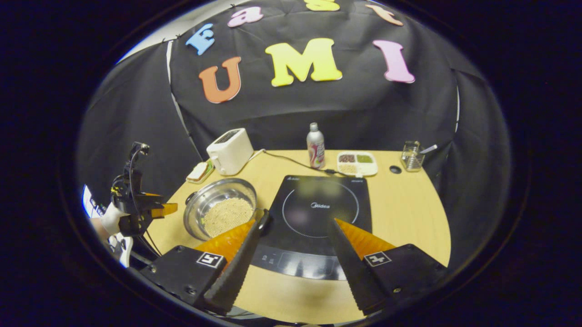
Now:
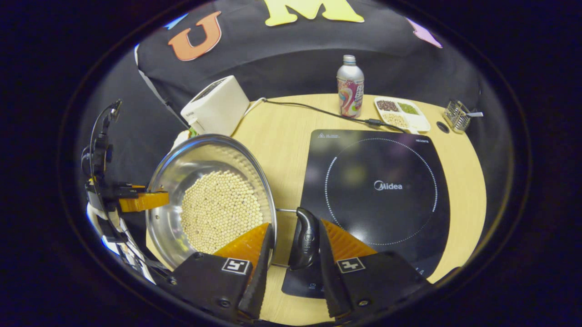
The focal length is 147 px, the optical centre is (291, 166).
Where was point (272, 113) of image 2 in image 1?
[267, 162]
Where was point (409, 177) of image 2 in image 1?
[337, 202]
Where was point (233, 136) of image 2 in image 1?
[239, 174]
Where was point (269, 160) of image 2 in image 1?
[258, 191]
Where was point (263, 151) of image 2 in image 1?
[255, 185]
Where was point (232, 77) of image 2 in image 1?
[244, 129]
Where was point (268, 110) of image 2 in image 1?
[264, 160]
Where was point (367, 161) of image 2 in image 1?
[311, 193]
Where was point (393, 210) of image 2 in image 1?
[320, 219]
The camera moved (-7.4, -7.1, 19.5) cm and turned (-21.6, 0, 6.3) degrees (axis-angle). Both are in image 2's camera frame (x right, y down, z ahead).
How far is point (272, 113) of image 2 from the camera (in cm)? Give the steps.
Match in image 1: (267, 162)
Lens distortion: too large to triangulate
Depth by eye ≈ 46.2 cm
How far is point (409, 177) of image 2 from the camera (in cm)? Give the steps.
Match in image 1: (337, 202)
Lens distortion: too large to triangulate
Depth by eye ≈ 19.0 cm
